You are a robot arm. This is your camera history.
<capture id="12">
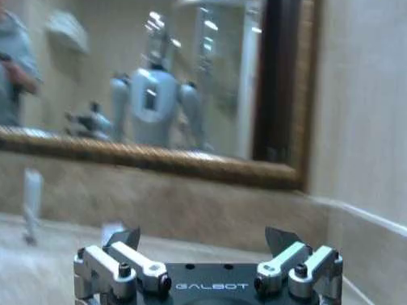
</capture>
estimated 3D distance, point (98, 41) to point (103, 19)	0.16 m
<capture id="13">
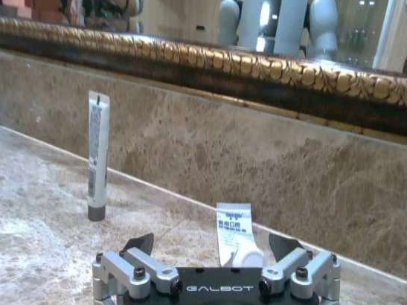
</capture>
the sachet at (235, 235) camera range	0.32 m
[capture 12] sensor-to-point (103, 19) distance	2.51 m
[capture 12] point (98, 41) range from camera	2.51 m
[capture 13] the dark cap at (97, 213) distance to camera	0.29 m
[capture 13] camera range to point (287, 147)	0.33 m
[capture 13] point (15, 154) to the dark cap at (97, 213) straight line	0.25 m
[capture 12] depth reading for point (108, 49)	2.52 m
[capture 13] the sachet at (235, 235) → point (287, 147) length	0.11 m
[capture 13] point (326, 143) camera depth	0.31 m
